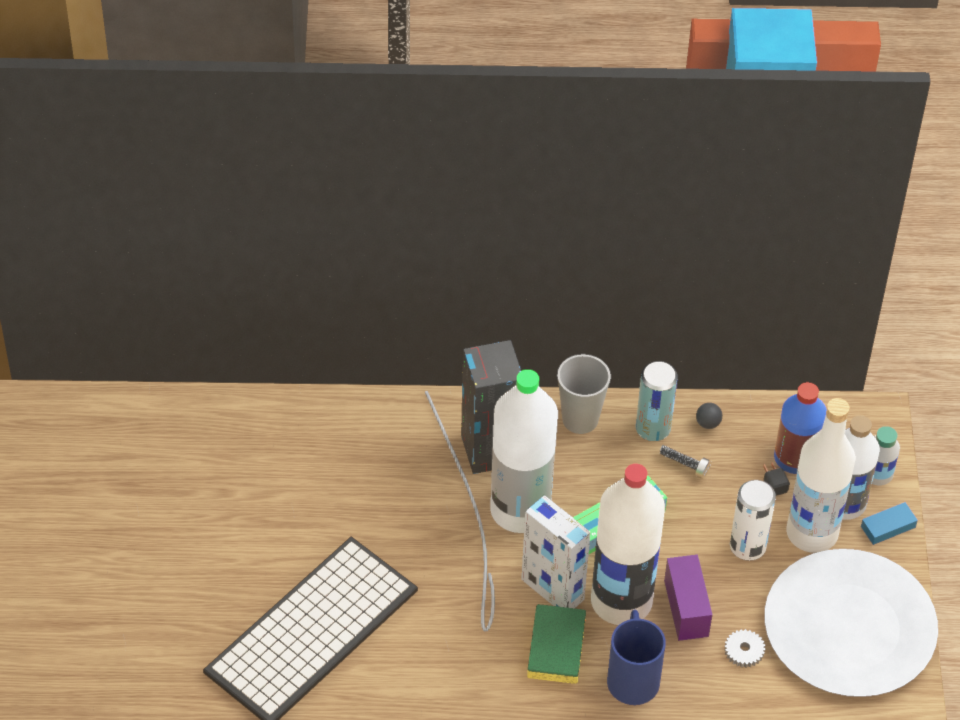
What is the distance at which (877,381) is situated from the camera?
5190mm

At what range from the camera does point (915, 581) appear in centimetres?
389.4

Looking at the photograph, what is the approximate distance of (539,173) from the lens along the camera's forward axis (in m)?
4.190

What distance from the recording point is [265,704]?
12.300 ft

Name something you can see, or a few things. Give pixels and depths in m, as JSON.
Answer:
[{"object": "plate", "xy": [851, 622], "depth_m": 3.865}, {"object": "can", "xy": [656, 401], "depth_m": 3.974}]

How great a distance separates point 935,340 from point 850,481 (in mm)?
1470

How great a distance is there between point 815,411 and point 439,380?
871 millimetres

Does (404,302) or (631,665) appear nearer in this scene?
(631,665)

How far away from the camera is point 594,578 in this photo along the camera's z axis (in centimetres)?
382.5

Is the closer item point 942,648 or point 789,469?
point 789,469

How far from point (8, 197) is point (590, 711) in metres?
1.241

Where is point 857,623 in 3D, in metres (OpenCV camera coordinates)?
(0.534, 0.373, 3.864)

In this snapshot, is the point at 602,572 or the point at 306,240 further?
the point at 306,240

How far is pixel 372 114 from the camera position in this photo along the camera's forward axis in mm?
4085

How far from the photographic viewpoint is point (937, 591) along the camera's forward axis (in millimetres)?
4902

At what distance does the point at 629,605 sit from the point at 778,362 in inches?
34.20

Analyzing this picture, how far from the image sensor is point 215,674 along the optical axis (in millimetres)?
3780

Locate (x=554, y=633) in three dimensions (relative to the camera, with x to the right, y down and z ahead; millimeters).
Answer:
(104, 383, 3819)
